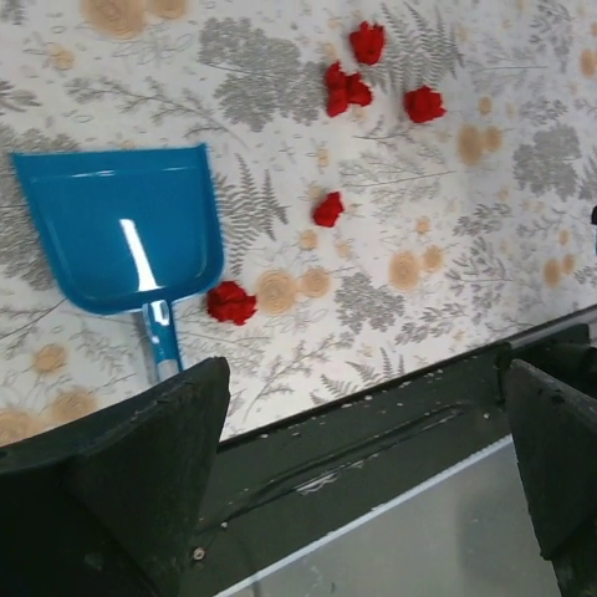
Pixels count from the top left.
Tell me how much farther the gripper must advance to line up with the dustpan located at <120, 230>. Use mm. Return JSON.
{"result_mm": 182}
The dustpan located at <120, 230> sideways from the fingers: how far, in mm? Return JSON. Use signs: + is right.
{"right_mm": -179}
